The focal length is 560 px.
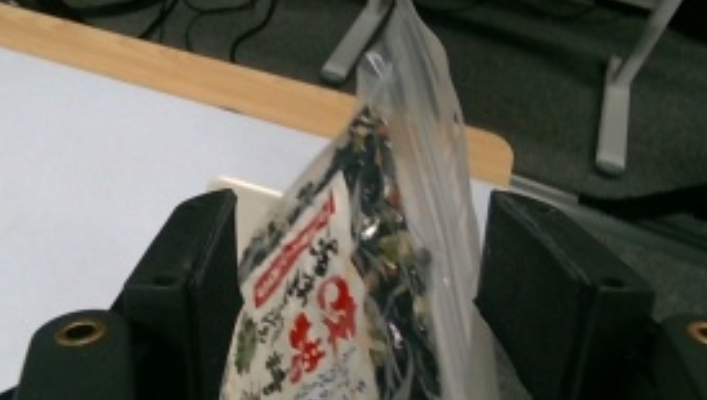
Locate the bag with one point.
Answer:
(334,344)

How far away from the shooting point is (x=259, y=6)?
1.693 m

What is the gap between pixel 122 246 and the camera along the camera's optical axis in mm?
373

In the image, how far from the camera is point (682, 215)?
1.347 metres

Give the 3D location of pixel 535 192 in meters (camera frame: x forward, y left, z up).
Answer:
(1.343, -0.421, 0.017)

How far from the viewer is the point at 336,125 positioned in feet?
1.633

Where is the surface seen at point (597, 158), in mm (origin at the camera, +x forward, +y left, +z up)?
(1405, -586, 99)

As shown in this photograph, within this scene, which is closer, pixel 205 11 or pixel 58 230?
pixel 58 230

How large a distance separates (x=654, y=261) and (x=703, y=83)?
74.9 cm

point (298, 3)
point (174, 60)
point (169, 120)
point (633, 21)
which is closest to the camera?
point (169, 120)

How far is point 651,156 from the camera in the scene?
1.480 metres

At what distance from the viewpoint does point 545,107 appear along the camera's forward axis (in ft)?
5.092

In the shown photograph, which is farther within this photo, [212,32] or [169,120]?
[212,32]

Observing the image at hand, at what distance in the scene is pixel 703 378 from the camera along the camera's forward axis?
62mm

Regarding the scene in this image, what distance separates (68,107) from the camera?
0.450 meters

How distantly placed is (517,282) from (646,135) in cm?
162.8

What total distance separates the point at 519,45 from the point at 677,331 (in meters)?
1.784

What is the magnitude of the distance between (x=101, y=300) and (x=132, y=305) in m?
0.309
